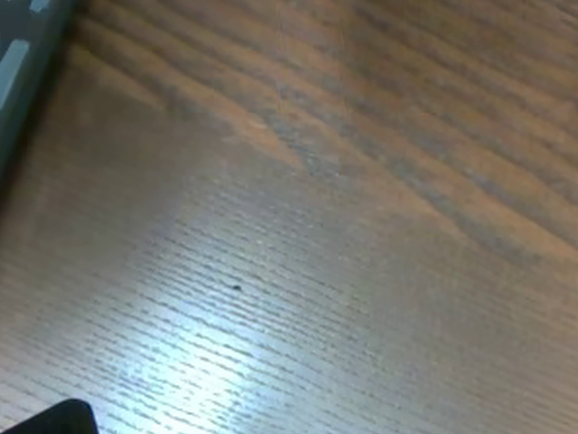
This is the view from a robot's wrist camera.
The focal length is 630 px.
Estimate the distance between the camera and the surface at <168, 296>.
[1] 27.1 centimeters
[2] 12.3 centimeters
1

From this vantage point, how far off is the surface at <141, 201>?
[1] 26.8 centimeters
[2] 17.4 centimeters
1

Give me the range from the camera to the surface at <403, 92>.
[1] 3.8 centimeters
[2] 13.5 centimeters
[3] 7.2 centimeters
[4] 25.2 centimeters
4

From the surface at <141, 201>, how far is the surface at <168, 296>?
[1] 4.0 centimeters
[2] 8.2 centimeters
1

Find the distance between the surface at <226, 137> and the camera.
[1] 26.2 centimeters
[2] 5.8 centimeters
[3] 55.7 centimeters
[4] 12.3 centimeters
1

